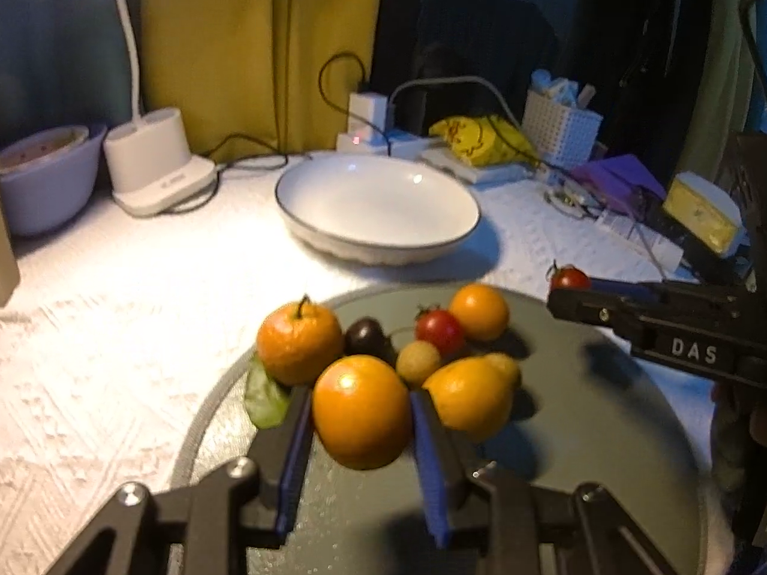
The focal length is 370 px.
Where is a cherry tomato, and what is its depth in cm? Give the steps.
Pixel: (440, 330)
Edges: (420, 314), (461, 353)
Size in pixels = √((461 - 420)² + (353 - 314)²) = 57 px
True size ≈ 3.2 cm
Depth = focal length × true size / size in pixels = 370 × 3.2 / 57 = 20.8 cm
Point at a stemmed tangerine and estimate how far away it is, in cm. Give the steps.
Pixel: (299, 342)
Edges: (268, 373), (330, 309)
Size in pixels = √((330 - 268)² + (373 - 309)²) = 89 px
True size ≈ 4.4 cm
Depth = focal length × true size / size in pixels = 370 × 4.4 / 89 = 18.3 cm
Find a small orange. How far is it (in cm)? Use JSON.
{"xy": [362, 414], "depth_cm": 10.2}
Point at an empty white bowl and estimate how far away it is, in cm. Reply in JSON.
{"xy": [380, 204], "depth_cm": 33.6}
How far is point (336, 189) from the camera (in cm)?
34.2
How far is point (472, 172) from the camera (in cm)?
39.8
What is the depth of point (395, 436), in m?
0.10
